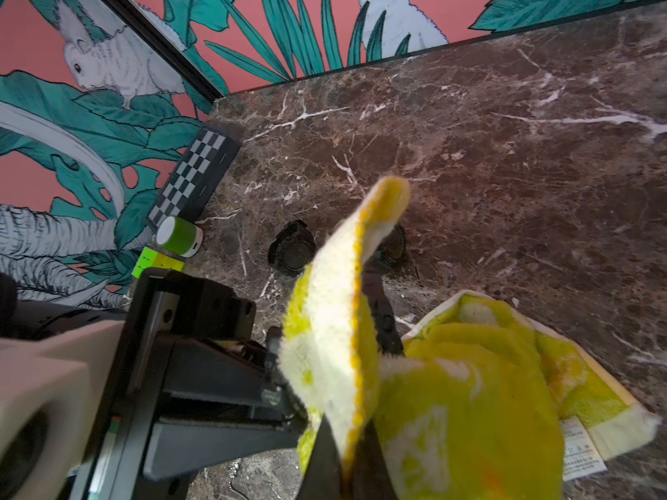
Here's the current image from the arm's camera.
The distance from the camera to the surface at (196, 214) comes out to 0.59m.
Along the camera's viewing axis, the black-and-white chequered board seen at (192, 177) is 0.59m out.
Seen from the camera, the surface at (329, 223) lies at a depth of 0.41m.
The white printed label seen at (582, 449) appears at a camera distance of 0.20m.
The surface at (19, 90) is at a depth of 0.52m.
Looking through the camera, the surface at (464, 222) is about 0.31m away.
